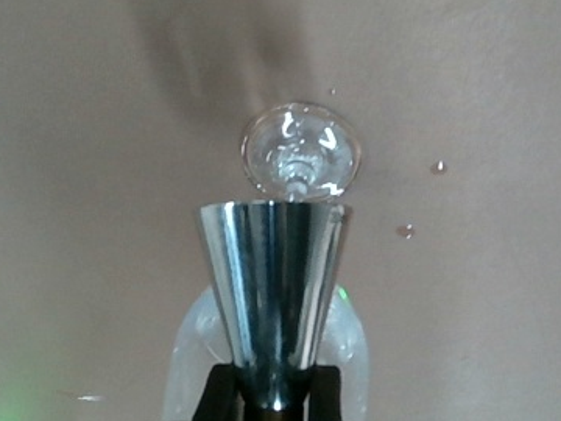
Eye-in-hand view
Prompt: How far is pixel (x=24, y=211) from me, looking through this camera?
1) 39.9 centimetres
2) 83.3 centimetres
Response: 1

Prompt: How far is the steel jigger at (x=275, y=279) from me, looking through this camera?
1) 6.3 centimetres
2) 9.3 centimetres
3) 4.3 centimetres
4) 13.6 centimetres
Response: 4

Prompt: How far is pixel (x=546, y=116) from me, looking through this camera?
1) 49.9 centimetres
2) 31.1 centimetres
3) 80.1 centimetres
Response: 2

